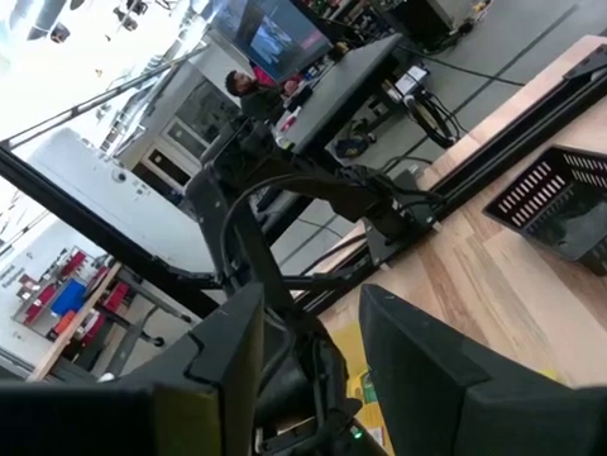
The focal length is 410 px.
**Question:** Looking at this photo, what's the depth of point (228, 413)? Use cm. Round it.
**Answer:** 7cm from the camera.

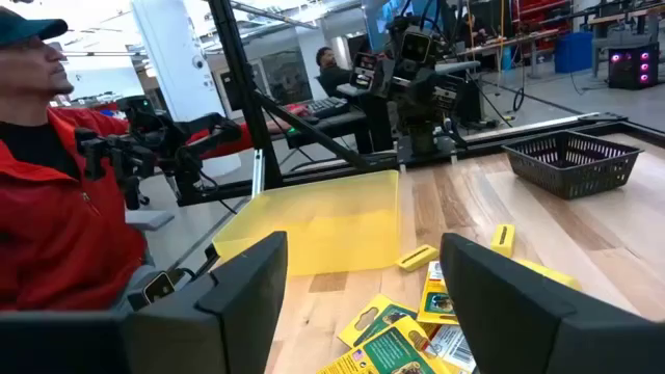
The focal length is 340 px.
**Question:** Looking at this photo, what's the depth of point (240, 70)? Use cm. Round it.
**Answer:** 73cm from the camera.

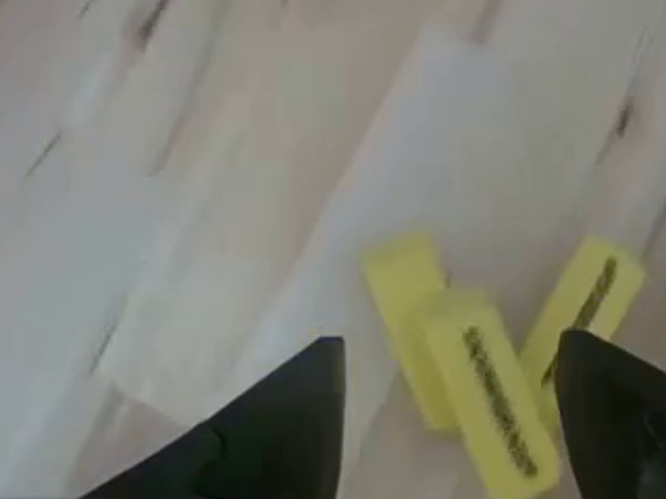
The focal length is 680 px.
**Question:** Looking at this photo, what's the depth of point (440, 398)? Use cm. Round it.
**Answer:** 19cm from the camera.

